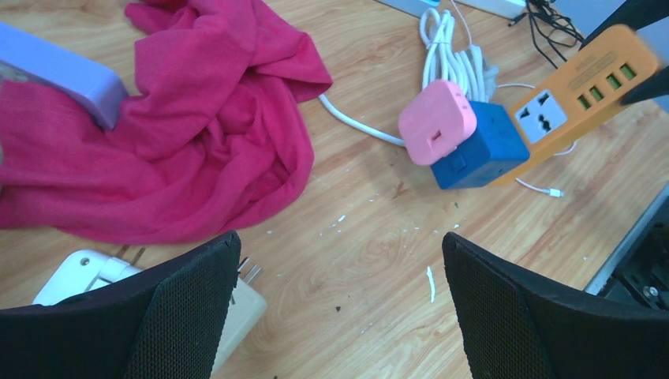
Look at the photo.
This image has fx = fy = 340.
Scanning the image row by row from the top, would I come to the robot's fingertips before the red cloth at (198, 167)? No
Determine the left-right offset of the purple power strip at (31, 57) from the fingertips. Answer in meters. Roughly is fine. Left by 0.24 metres
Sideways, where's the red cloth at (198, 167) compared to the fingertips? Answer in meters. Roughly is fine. Left by 0.12 metres
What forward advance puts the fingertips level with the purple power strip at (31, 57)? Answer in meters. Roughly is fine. Approximately 0.16 metres
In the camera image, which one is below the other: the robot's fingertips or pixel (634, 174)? The robot's fingertips
